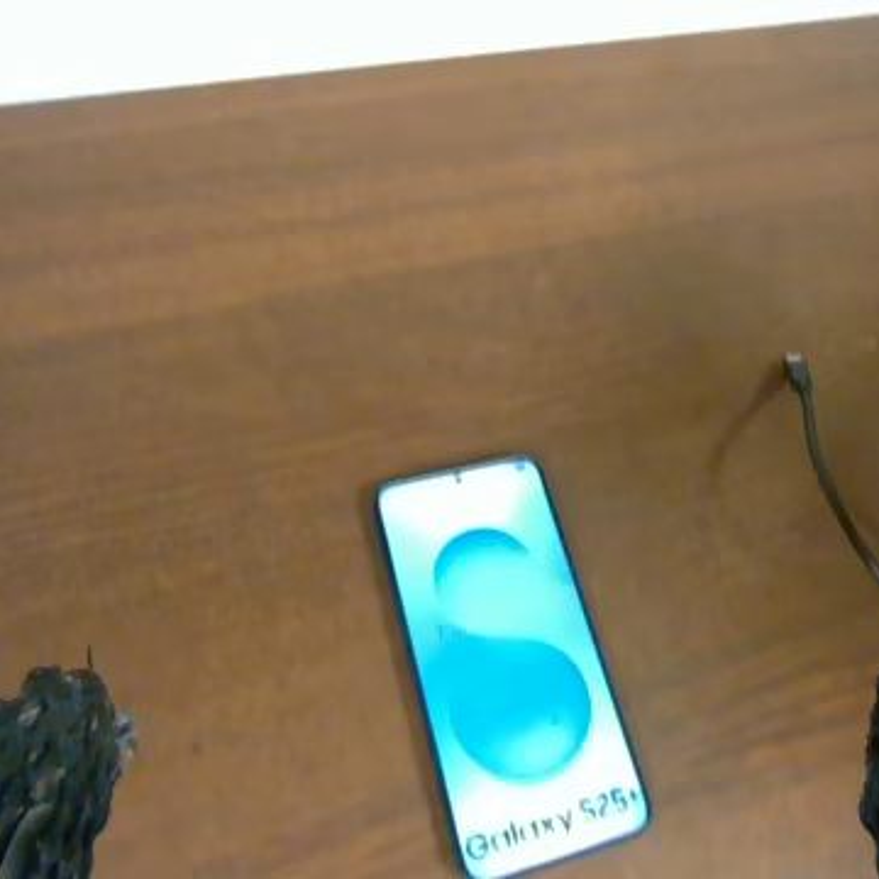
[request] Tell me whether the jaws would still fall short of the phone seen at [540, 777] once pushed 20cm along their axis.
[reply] No
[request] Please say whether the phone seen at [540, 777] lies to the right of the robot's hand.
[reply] Yes
